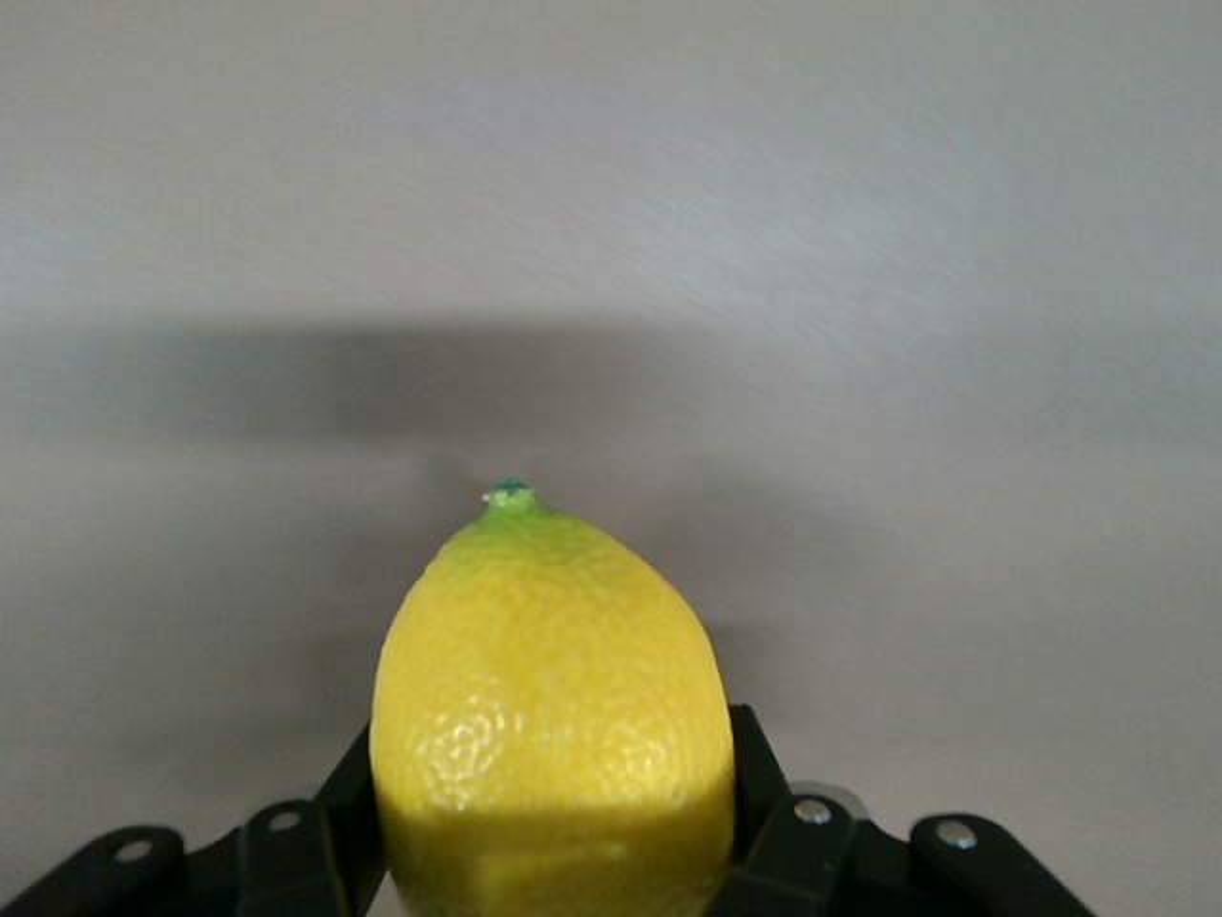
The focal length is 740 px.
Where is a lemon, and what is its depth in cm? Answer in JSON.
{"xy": [554, 749], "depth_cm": 11.3}
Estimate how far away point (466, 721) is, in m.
0.12
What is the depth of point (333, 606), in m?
0.18
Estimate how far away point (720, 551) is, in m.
0.18
